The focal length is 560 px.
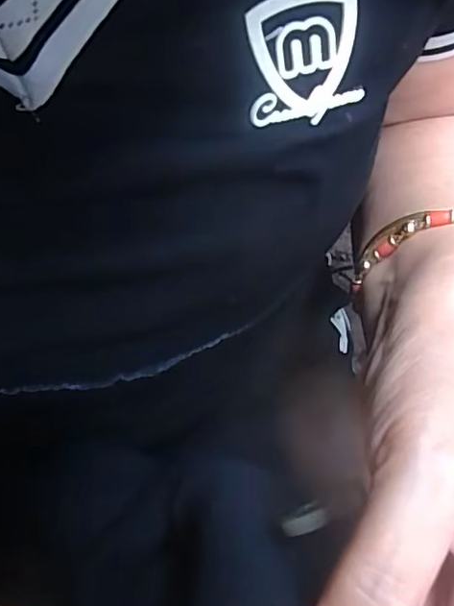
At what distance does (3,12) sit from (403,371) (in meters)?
0.13

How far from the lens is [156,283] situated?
0.20 metres

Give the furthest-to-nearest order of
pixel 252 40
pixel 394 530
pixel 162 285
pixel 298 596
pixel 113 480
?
1. pixel 113 480
2. pixel 162 285
3. pixel 252 40
4. pixel 298 596
5. pixel 394 530

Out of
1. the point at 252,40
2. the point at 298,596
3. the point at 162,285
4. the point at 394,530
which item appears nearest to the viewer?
the point at 394,530

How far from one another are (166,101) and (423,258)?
0.341 feet

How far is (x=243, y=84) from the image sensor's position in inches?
6.84

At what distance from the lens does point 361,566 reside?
120 mm

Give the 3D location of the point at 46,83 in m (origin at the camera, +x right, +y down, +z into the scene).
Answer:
(-0.048, -0.058, 0.156)

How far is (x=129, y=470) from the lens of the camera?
0.897 ft

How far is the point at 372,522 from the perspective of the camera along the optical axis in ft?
0.40

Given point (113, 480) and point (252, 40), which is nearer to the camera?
point (252, 40)

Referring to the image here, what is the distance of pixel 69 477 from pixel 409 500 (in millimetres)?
186

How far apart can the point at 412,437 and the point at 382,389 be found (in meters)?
0.02

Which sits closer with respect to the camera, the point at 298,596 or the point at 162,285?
the point at 298,596

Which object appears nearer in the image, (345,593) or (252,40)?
(345,593)

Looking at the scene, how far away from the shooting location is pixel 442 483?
0.393 ft

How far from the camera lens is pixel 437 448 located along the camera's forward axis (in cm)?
12.2

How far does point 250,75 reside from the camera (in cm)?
17.3

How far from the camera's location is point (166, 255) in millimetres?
191

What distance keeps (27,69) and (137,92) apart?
2.9 cm

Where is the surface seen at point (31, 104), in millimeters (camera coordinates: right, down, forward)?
(-54, -54, 162)

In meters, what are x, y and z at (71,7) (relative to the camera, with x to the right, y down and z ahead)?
(-0.037, -0.070, 0.141)

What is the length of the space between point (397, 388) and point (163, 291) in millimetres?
98
